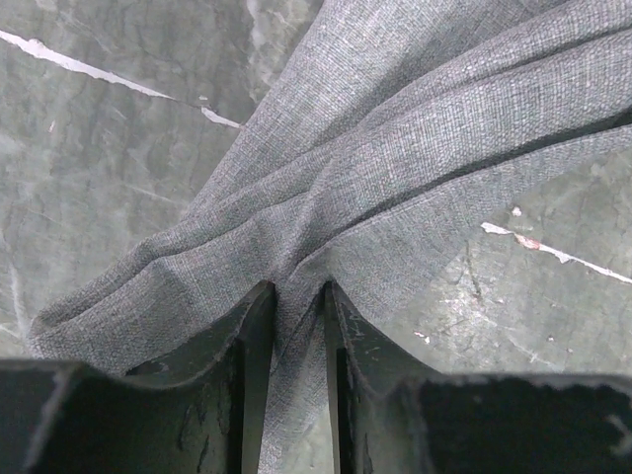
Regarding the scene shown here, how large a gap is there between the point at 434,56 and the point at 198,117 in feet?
0.279

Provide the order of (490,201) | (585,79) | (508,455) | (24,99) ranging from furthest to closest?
1. (24,99)
2. (490,201)
3. (585,79)
4. (508,455)

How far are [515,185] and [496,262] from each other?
0.040m

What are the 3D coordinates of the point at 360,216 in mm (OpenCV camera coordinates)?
(14, -6, 135)

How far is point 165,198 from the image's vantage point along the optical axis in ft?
0.533

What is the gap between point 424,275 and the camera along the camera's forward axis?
0.487ft

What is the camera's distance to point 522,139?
0.122 meters

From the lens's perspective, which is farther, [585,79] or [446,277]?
[446,277]

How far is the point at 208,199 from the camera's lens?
0.150 meters

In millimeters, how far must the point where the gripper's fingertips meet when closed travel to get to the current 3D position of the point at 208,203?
44

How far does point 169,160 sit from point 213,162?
0.055 ft

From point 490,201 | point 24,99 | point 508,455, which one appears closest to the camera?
point 508,455

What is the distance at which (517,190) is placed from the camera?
5.28 inches

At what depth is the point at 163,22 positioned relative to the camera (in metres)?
0.153

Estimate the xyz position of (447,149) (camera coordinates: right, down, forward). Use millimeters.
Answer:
(38, -25, 123)

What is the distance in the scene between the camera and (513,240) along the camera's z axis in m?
0.160

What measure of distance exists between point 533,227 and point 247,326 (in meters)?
0.117

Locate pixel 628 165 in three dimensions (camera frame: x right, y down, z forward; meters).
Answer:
(0.115, -0.026, 0.155)

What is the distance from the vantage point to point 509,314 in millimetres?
164

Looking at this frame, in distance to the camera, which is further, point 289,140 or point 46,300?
point 46,300

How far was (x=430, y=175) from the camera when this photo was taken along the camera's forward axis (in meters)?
0.127

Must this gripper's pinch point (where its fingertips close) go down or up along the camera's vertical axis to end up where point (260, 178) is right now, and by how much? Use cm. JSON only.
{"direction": "up", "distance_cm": 3.9}

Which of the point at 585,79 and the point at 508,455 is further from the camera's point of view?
the point at 585,79

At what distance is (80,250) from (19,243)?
0.025m

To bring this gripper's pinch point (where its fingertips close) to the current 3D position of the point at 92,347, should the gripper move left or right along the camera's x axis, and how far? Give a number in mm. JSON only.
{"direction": "left", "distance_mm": 66}

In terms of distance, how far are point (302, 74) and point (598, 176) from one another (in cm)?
11.4

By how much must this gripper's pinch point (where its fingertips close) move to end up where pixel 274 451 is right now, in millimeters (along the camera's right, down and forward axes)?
(-10, 66, 16)
